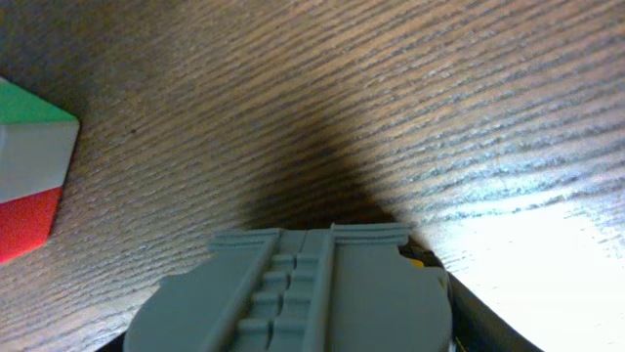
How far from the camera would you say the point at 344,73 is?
9.0 centimetres

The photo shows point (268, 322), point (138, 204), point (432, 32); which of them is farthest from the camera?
point (138, 204)

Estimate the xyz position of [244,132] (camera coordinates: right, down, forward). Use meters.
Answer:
(-0.020, -0.013, 0.097)

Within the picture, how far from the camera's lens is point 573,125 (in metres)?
0.09

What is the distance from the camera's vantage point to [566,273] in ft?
0.31

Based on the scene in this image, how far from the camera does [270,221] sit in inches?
4.03

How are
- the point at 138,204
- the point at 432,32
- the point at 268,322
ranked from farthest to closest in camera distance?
the point at 138,204 → the point at 432,32 → the point at 268,322

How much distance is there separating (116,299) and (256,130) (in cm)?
8.4

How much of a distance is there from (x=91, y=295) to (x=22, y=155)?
0.195 ft

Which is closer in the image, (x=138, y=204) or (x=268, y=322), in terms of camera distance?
(x=268, y=322)

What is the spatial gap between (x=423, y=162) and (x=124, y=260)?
107mm

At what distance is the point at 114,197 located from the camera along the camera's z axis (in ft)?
0.35

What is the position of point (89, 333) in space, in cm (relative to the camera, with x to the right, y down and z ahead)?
(-8.6, 6.2, 12.2)

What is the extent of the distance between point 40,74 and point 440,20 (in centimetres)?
12.2

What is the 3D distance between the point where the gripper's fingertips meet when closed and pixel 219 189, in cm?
4.2

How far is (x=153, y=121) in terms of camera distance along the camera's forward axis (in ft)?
0.33

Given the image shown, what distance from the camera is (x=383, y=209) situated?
0.319ft

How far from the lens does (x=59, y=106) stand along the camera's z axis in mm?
102

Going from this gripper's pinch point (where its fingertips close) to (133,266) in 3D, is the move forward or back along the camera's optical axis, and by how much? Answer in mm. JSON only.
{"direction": "forward", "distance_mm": 18}

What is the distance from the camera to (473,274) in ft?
0.32

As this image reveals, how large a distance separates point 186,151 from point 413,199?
0.07m

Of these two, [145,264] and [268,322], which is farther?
[145,264]

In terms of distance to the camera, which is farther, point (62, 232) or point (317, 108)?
point (62, 232)

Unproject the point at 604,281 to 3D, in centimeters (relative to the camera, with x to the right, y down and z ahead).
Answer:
(8.8, 3.2, 9.4)

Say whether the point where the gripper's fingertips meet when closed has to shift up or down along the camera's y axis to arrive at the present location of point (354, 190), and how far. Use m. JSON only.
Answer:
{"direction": "up", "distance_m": 0.030}

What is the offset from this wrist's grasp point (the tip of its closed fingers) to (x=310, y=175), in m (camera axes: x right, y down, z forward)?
(0.000, -0.035, 0.003)

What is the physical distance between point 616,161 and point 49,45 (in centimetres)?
17.0
